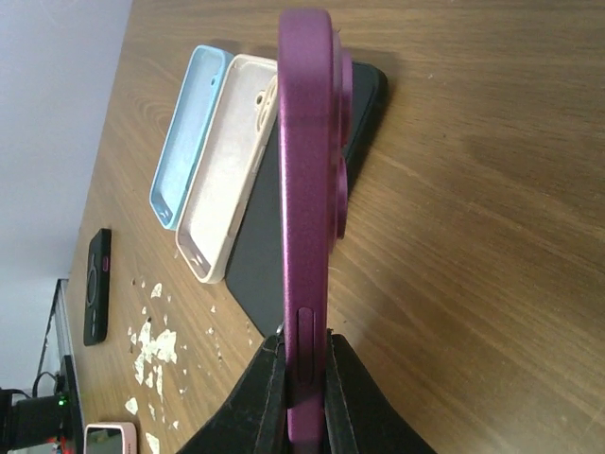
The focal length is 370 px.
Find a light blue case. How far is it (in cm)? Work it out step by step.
Position in the image: (202, 82)
Edges: (158, 219), (214, 48)
Size in the image = √((214 - 158)² + (219 - 48)²) = 180 px
True size ≈ 15.2 cm
Depth = focal length · true size / size in the image = 370 · 15.2 / 180 = 31.2 cm
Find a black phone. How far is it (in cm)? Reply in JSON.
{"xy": [252, 276], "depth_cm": 21.7}
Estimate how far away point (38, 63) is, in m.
0.590
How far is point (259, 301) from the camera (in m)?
0.208
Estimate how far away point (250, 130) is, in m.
0.247
